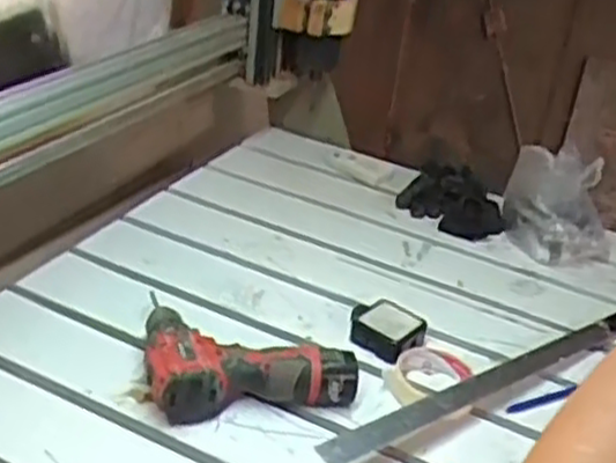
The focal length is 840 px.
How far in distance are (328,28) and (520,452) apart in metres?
0.66

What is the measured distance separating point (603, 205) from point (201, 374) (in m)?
2.00

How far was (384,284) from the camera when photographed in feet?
3.44

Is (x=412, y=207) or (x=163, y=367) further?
(x=412, y=207)

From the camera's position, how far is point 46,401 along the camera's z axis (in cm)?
79.3

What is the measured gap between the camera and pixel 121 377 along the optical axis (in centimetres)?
82.3

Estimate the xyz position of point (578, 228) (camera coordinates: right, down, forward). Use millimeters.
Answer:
(357, -4, 1118)

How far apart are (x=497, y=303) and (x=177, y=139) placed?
696 millimetres

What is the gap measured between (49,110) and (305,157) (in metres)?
0.39

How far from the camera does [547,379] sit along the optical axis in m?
0.90

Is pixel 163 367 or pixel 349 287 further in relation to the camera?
pixel 349 287

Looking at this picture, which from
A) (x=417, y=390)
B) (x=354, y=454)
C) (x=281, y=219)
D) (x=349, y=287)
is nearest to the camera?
(x=354, y=454)

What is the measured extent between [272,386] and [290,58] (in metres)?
0.61

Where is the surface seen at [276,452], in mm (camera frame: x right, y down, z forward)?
(-29, 203, 778)

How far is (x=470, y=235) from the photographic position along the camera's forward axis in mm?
1146

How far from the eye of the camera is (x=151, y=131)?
1.47 m

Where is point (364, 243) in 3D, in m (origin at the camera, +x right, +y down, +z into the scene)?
(0.075, 0.016, 1.123)

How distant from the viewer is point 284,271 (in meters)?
1.03

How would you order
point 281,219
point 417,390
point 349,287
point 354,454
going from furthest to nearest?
point 281,219 > point 349,287 > point 417,390 > point 354,454

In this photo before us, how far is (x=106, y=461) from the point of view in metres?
0.73

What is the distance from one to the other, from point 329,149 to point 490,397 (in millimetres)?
573

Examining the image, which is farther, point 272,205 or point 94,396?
point 272,205

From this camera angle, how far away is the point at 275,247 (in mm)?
1095
